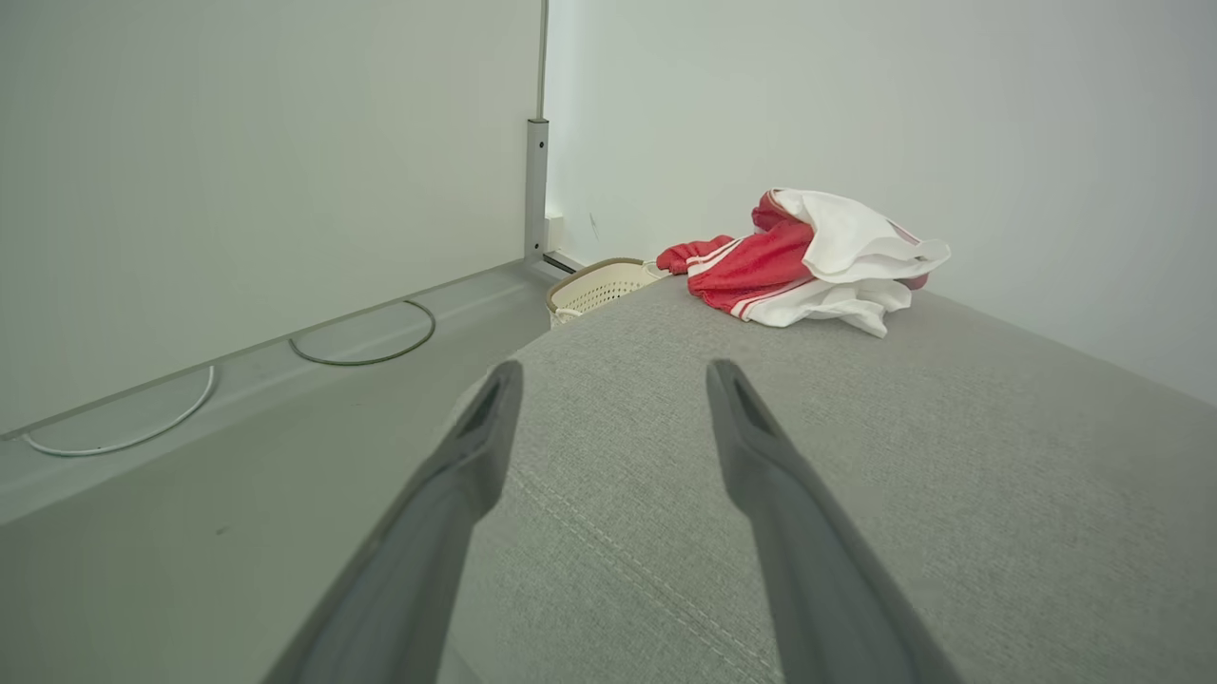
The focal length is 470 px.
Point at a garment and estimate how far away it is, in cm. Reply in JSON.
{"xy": [825, 264], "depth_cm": 36.8}
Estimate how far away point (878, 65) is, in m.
0.619
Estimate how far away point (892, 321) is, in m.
0.400
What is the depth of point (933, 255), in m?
0.377
